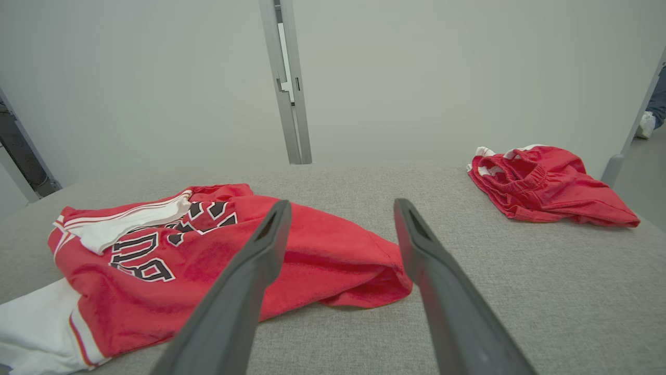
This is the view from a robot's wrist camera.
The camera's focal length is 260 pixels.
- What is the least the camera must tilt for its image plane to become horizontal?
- 59 degrees
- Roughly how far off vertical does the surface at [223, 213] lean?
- 35 degrees
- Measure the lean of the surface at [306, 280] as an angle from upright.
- 61 degrees
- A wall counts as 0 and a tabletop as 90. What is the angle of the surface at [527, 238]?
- 90 degrees
